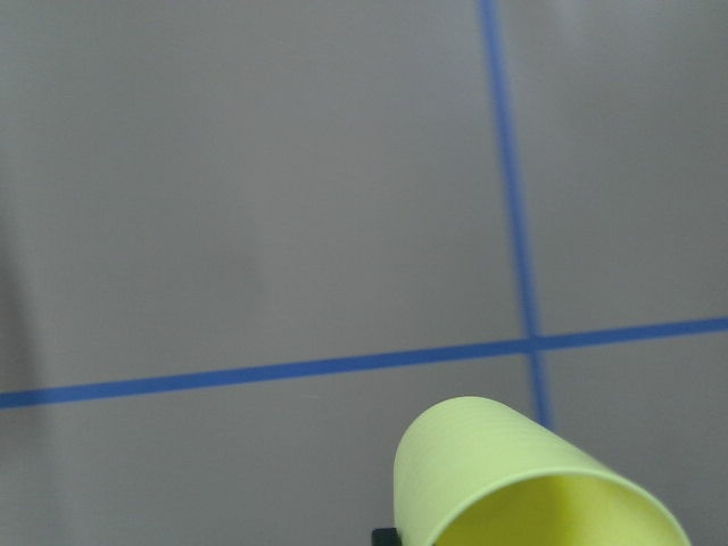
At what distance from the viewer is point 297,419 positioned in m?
0.357

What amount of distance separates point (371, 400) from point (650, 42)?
333mm

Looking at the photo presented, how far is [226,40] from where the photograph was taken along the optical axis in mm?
361

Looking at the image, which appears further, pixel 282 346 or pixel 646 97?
pixel 646 97

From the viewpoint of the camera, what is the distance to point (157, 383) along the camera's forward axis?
349 millimetres

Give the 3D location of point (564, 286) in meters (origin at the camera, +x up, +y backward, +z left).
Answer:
(-0.007, -0.379, -0.143)

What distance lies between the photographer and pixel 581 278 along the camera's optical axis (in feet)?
1.249

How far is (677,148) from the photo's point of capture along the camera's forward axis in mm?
391

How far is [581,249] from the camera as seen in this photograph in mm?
381

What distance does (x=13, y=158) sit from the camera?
34.4 centimetres

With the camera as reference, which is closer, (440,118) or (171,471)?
(171,471)

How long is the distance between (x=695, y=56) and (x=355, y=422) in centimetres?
36.9

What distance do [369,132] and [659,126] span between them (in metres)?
0.216

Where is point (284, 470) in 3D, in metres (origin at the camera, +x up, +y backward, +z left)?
(-0.130, -0.355, 0.053)

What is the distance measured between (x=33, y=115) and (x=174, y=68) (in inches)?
3.79

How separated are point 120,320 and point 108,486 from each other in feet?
0.355

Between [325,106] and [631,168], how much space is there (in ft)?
0.744

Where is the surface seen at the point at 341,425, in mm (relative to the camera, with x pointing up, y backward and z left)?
(-102, -360, 15)

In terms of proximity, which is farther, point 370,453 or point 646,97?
point 646,97

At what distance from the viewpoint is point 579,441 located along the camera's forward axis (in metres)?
0.378

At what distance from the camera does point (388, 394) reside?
1.193 feet
